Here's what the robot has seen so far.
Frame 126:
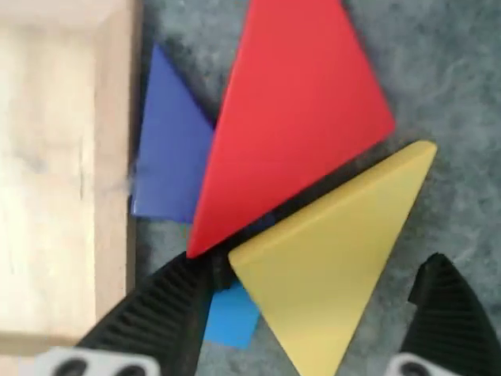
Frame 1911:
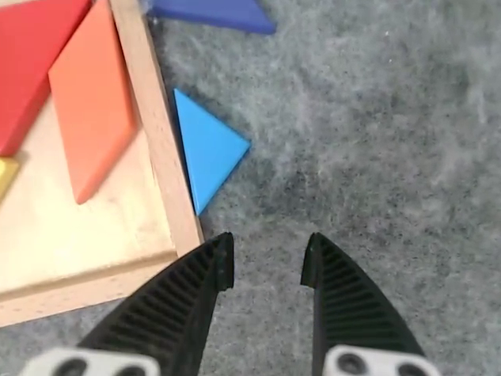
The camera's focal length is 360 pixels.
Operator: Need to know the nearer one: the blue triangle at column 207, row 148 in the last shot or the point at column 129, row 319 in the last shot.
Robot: the point at column 129, row 319 in the last shot
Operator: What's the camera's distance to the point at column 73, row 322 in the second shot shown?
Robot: about 15.0 centimeters
